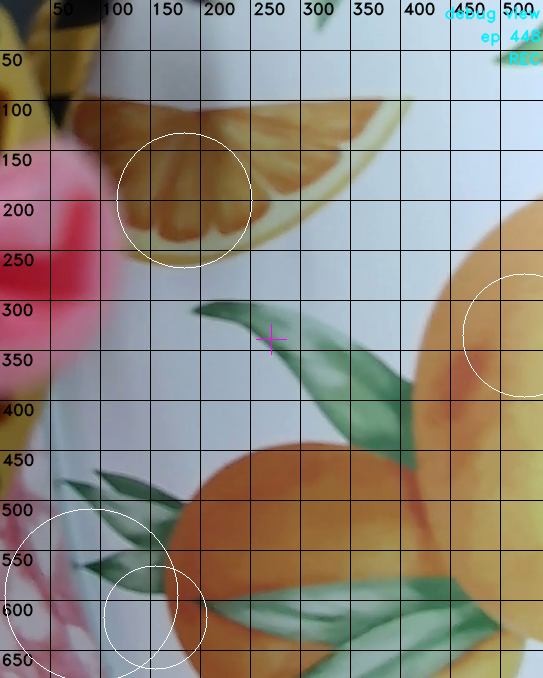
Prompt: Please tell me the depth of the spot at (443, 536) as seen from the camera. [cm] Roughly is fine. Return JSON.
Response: {"value_cm": 33}

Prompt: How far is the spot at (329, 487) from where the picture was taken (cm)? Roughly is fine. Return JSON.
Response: {"value_cm": 37}

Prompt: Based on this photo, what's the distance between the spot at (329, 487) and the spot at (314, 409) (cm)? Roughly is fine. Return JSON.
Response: {"value_cm": 5}

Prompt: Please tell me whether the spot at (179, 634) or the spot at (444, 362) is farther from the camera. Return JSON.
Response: {"value": "spot at (179, 634)"}

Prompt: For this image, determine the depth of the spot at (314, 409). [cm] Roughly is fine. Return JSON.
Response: {"value_cm": 38}

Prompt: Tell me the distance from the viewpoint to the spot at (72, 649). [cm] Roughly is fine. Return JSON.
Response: {"value_cm": 41}

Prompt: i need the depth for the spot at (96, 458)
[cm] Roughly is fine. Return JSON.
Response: {"value_cm": 47}

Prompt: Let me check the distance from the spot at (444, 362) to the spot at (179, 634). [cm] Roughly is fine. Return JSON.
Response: {"value_cm": 31}

